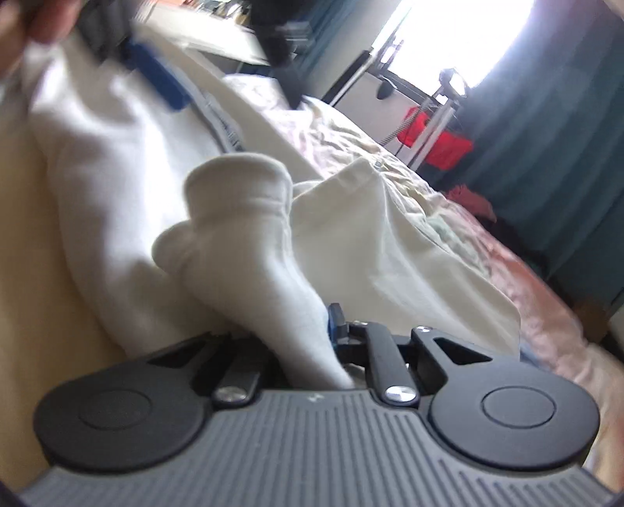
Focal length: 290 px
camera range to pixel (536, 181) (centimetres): 129.3
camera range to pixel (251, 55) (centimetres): 131.1
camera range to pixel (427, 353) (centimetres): 7.5
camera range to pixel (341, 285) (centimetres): 20.2
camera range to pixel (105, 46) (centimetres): 10.6
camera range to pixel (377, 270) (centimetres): 21.9
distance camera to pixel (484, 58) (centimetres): 128.7
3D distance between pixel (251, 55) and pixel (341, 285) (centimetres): 157.5
